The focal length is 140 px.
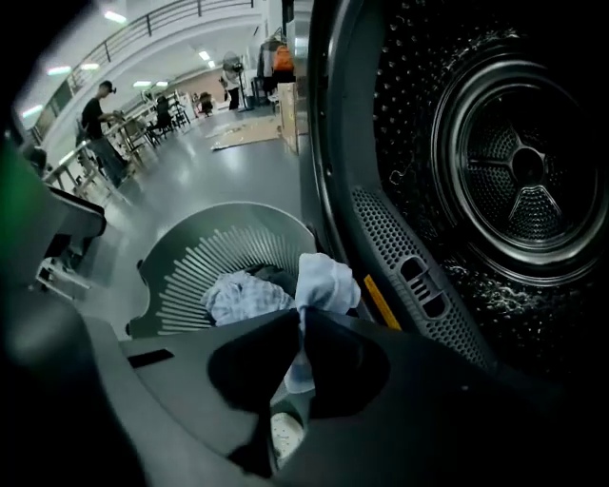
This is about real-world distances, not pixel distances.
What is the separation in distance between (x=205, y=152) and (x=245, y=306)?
1.557 meters

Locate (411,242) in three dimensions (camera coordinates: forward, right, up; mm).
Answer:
(154, 133, -3)

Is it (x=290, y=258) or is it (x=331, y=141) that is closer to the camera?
(x=331, y=141)

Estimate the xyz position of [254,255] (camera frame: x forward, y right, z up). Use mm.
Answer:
(402, -145, -45)

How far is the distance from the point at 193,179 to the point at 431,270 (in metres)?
1.278

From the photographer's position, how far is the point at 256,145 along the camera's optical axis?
42.86 inches

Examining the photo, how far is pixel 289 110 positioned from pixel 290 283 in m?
1.026

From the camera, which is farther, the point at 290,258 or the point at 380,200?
the point at 290,258

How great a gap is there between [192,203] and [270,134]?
103.4cm

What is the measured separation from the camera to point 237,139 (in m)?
1.217

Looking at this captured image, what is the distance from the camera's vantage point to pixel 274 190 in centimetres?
72.2

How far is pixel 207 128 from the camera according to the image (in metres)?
1.735

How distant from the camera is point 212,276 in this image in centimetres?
36.5

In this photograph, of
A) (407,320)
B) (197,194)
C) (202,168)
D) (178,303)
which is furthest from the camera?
(202,168)

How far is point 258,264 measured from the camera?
1.437 ft

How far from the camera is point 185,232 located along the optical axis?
0.251 m

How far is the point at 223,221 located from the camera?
28.2 centimetres
